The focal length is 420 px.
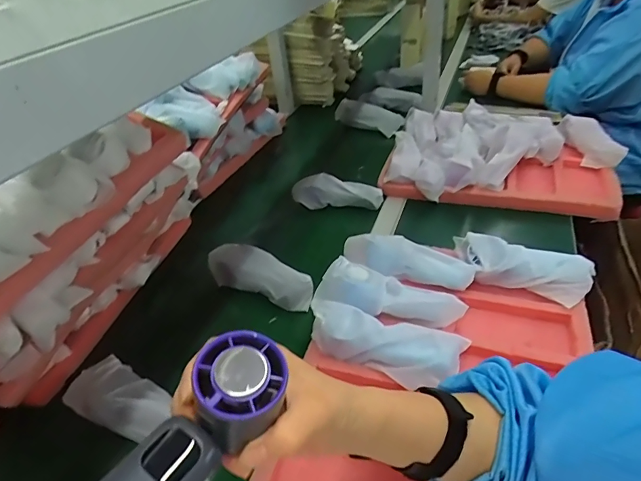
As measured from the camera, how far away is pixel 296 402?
0.263 m

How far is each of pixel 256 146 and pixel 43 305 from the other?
671 mm

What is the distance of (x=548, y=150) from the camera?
2.872 feet

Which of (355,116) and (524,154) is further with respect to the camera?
(355,116)

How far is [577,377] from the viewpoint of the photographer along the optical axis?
329mm

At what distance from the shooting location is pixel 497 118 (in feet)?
3.079

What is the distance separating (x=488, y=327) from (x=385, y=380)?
0.167 meters

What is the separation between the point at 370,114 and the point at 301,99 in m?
0.298

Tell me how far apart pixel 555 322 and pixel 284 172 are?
0.815m

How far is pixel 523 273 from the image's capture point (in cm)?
58.4

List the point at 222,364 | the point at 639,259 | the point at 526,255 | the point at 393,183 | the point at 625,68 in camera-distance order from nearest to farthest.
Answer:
the point at 222,364
the point at 526,255
the point at 393,183
the point at 625,68
the point at 639,259

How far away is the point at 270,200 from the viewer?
1.129 metres

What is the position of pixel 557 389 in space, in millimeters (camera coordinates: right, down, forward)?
(189, 120, 335)

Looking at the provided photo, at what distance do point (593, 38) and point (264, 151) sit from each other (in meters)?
0.972

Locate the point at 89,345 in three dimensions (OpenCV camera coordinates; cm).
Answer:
(-34.3, 15.5, 62.1)

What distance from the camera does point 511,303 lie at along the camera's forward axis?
0.572 m

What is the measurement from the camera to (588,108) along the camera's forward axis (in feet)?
3.784

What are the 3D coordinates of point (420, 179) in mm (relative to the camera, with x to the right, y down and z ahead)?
(193, -117, 807)

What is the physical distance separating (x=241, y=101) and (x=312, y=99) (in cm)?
39.3

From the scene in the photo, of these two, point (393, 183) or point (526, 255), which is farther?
point (393, 183)

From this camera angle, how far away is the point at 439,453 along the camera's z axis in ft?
1.103

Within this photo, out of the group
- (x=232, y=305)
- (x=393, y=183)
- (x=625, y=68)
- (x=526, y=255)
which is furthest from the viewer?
(x=625, y=68)

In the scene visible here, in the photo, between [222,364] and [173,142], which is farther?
[173,142]
